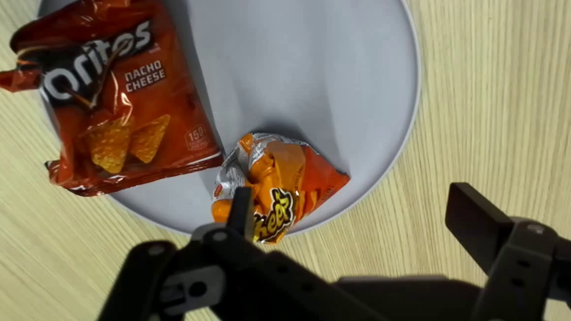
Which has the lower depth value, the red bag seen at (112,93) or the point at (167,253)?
The point at (167,253) is nearer the lens.
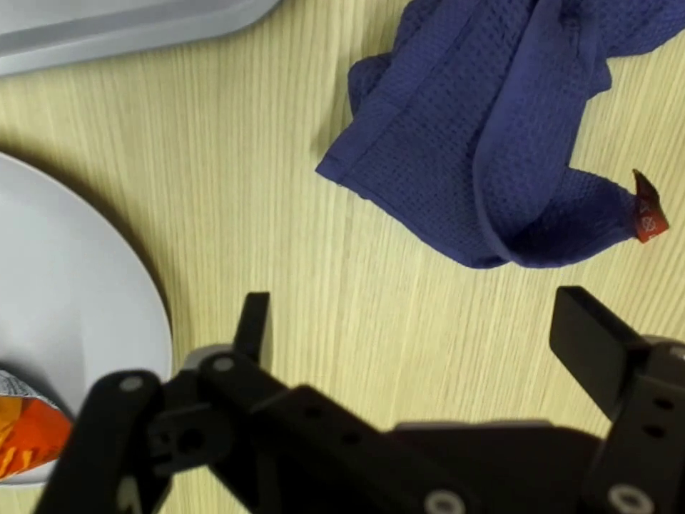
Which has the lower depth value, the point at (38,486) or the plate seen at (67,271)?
The plate seen at (67,271) is nearer the lens.
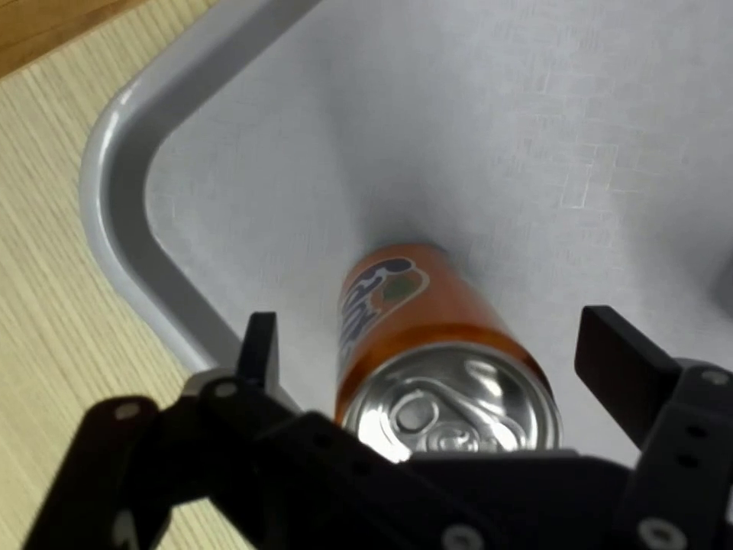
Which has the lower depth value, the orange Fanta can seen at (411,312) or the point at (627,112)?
The orange Fanta can seen at (411,312) is nearer the lens.
